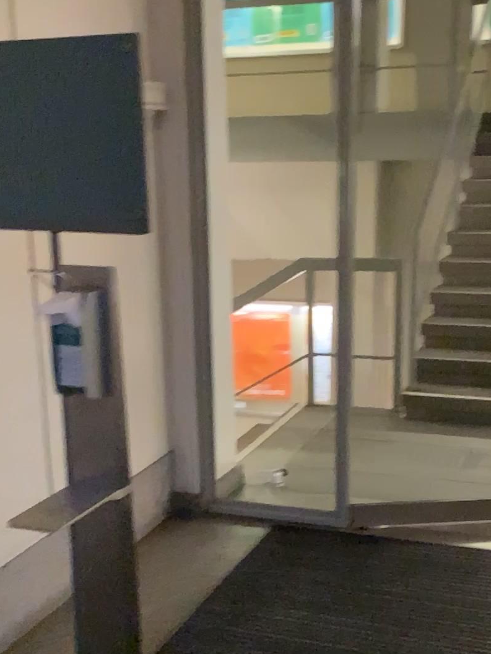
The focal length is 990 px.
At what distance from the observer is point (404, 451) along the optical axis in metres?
4.44

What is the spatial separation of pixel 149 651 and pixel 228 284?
6.26 feet

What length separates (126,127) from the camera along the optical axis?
2.24 meters

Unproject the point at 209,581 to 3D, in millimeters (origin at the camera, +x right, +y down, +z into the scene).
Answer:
(-136, 959, 3650)

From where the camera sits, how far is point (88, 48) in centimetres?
222

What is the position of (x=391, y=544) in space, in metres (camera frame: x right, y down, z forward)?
(0.59, 0.89, 3.97)

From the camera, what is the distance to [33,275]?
316 cm

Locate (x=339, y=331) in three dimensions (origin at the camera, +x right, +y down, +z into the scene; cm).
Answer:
(39, 2, 405)

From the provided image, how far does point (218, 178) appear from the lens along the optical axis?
441cm

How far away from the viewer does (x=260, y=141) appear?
4.28 m

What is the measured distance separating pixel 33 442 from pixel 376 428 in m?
1.86

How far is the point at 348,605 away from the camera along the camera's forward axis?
3.46m

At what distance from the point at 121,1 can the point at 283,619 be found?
7.63 feet

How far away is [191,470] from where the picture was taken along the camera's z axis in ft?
14.5

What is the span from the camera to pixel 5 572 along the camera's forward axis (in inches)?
125

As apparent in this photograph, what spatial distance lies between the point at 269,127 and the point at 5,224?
2.19m
